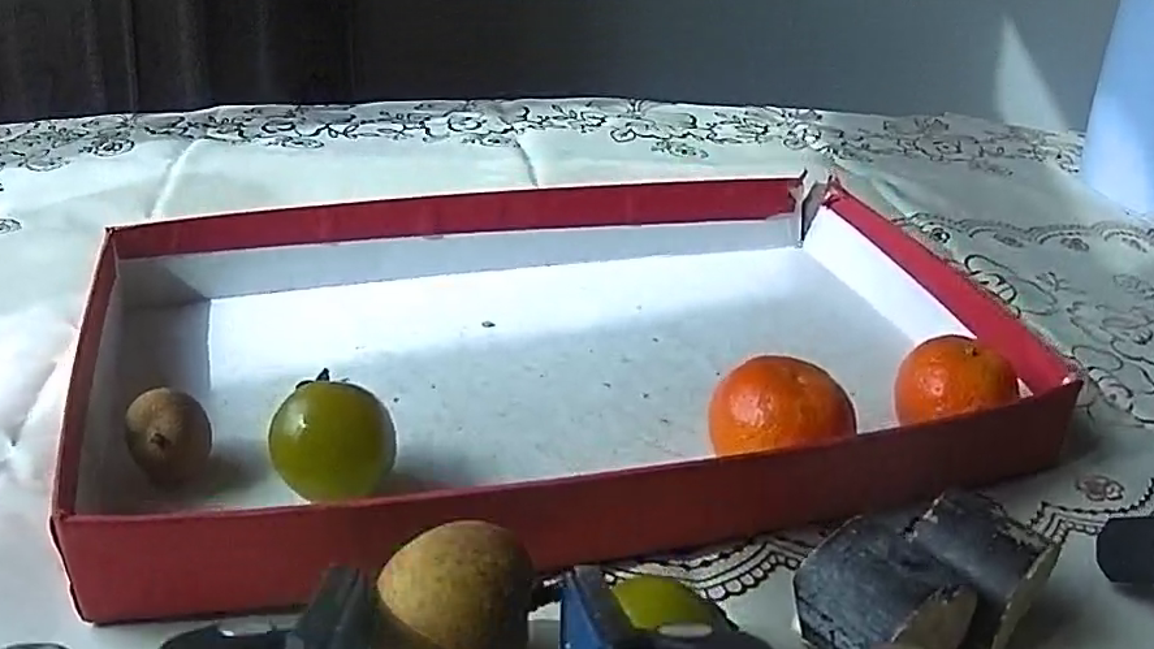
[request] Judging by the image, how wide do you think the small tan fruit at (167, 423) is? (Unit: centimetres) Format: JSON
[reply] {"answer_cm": 2.4}
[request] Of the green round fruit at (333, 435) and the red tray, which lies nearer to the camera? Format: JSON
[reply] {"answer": "green round fruit"}
